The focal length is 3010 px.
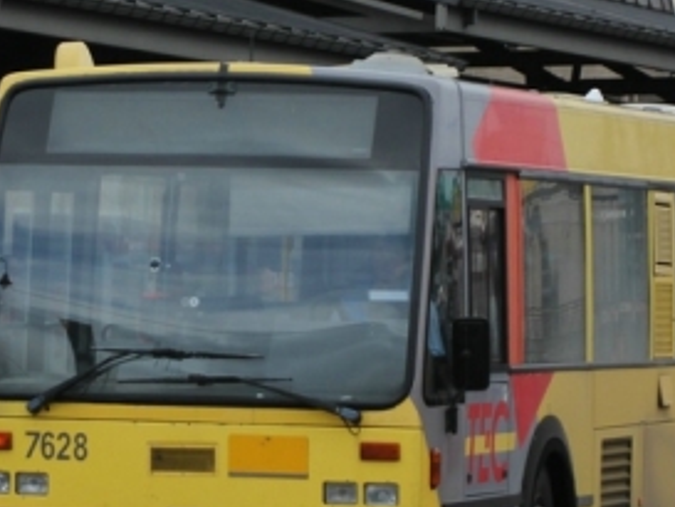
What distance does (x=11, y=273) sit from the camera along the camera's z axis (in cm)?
1370

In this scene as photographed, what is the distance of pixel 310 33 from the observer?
2398 centimetres

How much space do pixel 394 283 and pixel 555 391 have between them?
175 cm

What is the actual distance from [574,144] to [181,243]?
8.61 ft

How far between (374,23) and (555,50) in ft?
7.10

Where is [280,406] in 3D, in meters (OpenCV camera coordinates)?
(-0.25, 0.67, 13.16)

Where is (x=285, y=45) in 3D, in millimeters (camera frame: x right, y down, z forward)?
(-419, -1678, 24260)

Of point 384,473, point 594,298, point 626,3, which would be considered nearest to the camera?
point 384,473

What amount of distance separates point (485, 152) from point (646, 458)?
104 inches

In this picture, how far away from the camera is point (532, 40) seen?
2988cm

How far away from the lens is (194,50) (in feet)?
78.6

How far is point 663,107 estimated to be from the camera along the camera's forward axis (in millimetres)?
16977

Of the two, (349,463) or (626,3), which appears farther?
(626,3)

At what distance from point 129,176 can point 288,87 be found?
2.72 ft

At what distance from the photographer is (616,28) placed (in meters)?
30.8

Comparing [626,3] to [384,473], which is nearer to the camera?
[384,473]

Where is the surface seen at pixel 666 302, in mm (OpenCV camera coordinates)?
(1780, 267, 16346)

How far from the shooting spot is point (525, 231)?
570 inches

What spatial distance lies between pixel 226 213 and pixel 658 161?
3655 millimetres

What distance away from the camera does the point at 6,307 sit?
13.7 m

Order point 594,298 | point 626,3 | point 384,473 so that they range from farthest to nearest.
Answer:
1. point 626,3
2. point 594,298
3. point 384,473

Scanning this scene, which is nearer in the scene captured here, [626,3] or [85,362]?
[85,362]

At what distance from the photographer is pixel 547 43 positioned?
3018cm
